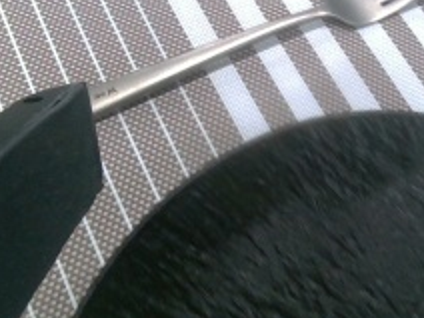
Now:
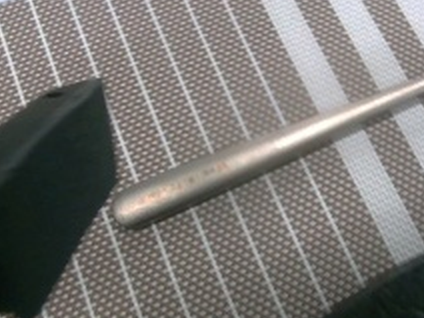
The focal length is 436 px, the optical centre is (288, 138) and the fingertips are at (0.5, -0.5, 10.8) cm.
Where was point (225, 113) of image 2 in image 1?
[114, 46]
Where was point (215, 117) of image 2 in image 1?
[106, 50]
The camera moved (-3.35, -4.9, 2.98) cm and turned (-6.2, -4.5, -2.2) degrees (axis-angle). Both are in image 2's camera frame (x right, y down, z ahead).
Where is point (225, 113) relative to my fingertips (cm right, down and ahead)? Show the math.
In image 1: (114, 46)
Lens distortion: small
Corrected for the turn = (114, 46) rotated by (6.2, 4.5, 2.2) degrees = (153, -7)
Shift in y = -7 − 113 = -120 px
Pixels from centre = -7 − 138 = -145 px
Depth = (focal length × move down − pixels from centre × move ahead) / shift = (436 × (-4.9) − (-145) × 2.98) / (-120) = (-2136.4 − (-432.1)) / (-120) = -1704.3 / (-120) = 14.2 cm
Right of the camera = (x − centre x) × depth / focal length = (225 − 288) × 14.2 / 436 = -2.1 cm
Down from the camera = (y − centre y) × depth / focal length = (113 − 138) × 14.2 / 436 = -0.8 cm
Offset = (right, down, depth) − fingertips = (-2.1, -0.8, 14.2) − (0.5, -0.5, 10.8) = (-2.6, -0.3, 3.4) cm
Would closing now pinch that exact spot? no
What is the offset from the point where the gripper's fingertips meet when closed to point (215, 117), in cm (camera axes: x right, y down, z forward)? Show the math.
In image 1: (106, 50)
Lens distortion: small
Corrected for the turn = (106, 50) rotated by (6.2, 4.5, 2.2) degrees = (145, -3)
Shift in y = -3 − 117 = -120 px
Pixels from centre = -3 − 138 = -141 px
Depth = (focal length × move down − pixels from centre × move ahead) / shift = (436 × (-4.9) − (-141) × 2.98) / (-120) = (-2136.4 − (-420.18)) / (-120) = -1716.22 / (-120) = 14.3 cm
Right of the camera = (x − centre x) × depth / focal length = (215 − 288) × 14.3 / 436 = -2.4 cm
Down from the camera = (y − centre y) × depth / focal length = (117 − 138) × 14.3 / 436 = -0.7 cm
Offset = (right, down, depth) − fingertips = (-2.4, -0.7, 14.3) − (0.5, -0.5, 10.8) = (-2.9, -0.2, 3.5) cm
Would closing now pinch that exact spot? no
